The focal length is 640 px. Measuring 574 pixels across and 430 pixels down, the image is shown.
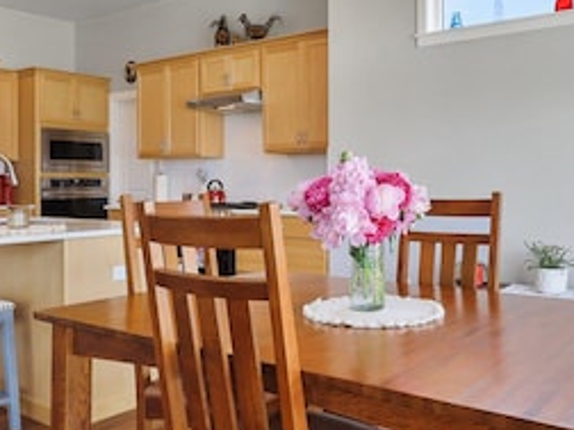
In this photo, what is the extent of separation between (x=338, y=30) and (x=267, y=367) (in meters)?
3.28

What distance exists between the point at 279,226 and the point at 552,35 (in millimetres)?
2740

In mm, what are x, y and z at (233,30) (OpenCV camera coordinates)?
(-466, -1690, 5787)

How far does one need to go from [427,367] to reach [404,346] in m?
0.16

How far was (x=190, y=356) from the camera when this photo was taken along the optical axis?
132 centimetres

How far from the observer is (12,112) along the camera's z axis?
21.1 ft

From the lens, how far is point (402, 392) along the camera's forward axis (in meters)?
1.10

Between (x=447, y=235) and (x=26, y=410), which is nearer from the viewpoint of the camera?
(x=447, y=235)

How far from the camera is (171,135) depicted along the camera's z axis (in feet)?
18.9

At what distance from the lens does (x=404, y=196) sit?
1.60 meters

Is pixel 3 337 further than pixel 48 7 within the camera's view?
No

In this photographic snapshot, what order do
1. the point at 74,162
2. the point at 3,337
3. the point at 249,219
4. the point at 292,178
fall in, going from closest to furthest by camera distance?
the point at 249,219
the point at 3,337
the point at 292,178
the point at 74,162

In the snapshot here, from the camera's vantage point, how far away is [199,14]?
6.05m

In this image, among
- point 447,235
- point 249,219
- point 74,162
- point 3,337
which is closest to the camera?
point 249,219

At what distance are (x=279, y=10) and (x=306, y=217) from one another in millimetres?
4147

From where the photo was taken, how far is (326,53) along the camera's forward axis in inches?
177

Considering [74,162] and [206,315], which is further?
[74,162]

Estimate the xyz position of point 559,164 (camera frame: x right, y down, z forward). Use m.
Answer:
(1.46, -0.27, 3.26)

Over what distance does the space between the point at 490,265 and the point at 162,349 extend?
1174 millimetres

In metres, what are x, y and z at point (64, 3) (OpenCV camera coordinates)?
(-2.21, -2.15, 6.56)

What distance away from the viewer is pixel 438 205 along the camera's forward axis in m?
2.15

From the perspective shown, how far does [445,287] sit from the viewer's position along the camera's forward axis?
219 cm

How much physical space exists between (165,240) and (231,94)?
401 centimetres
